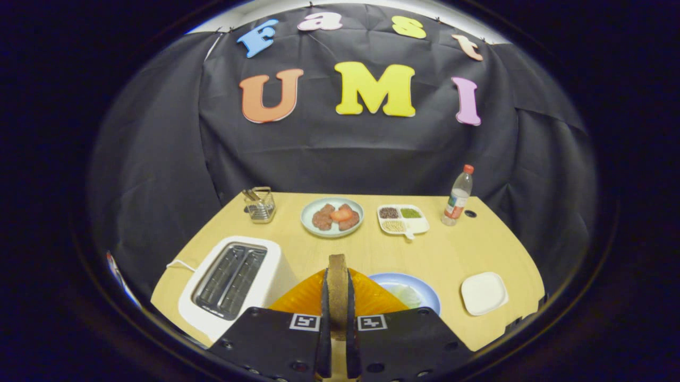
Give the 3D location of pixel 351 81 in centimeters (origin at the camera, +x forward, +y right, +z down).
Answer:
(58.5, 2.8, -57.1)

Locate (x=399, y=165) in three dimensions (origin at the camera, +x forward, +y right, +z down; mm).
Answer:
(765, 255, -158)

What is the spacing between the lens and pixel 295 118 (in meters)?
0.663

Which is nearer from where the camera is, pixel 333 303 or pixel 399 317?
pixel 399 317

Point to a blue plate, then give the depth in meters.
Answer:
(425, 292), 0.266 meters

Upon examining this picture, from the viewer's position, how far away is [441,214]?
0.582 m

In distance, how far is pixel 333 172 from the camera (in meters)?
0.782

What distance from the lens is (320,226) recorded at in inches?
19.75

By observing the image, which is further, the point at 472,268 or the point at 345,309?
the point at 472,268

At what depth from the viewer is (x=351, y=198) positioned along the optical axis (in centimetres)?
70.8

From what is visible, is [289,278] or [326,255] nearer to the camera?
[289,278]

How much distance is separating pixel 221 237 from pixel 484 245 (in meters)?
0.846

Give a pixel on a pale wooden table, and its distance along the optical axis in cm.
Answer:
(451, 254), 37.9 cm

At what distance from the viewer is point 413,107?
2.081 ft

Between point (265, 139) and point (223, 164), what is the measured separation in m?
0.293

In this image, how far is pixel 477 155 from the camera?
2.302 ft

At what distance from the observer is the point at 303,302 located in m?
0.077

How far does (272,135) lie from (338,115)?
31.2 cm

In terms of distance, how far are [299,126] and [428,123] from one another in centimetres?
59.0

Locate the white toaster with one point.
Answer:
(234, 281)
